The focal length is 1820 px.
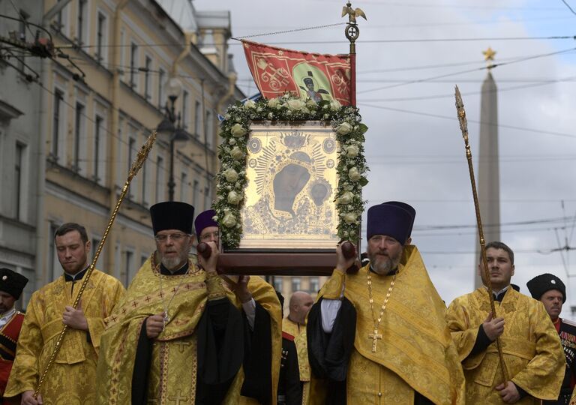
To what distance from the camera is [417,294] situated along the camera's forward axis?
1229 cm

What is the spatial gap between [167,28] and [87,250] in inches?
1799

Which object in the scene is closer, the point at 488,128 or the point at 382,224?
the point at 382,224

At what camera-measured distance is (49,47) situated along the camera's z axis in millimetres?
33559

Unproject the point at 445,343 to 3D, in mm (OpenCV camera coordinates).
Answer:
(1050, 945, 12132)

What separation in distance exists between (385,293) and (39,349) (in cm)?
312

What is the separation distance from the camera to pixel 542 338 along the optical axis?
44.5 feet

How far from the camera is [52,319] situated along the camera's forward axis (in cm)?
1398

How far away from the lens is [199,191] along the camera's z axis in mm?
69155

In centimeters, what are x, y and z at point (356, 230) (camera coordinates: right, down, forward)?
(46, 19, 1219)

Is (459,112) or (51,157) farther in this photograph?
(51,157)

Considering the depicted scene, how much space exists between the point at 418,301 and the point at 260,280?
5.08 ft

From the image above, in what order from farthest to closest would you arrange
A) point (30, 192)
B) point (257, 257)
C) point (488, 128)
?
point (488, 128) → point (30, 192) → point (257, 257)

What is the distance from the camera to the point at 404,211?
12.4 metres

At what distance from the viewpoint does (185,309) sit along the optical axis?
12587 millimetres

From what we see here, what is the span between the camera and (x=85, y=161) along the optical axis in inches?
1948

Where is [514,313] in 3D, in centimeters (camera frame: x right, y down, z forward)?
(171, 83, 1369)

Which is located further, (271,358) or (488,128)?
(488,128)

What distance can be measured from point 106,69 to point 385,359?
4057cm

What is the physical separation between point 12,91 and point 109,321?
28.7 metres

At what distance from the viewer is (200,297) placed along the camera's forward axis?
1263 cm

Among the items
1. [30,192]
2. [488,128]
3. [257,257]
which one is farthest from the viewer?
[488,128]

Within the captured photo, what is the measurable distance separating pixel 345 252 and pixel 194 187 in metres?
56.4
